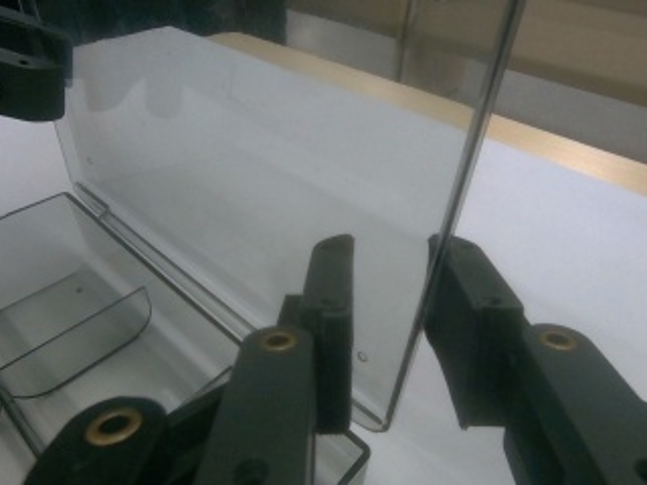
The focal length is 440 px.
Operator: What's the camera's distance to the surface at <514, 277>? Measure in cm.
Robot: Roughly 23.5 cm from the viewpoint.
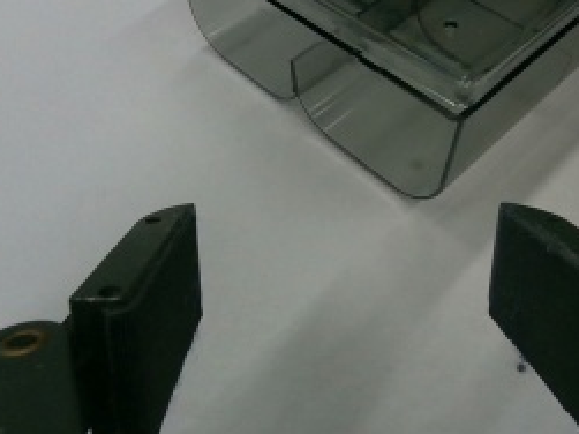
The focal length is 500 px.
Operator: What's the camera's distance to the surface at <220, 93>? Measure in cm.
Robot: Roughly 19.1 cm from the viewpoint.
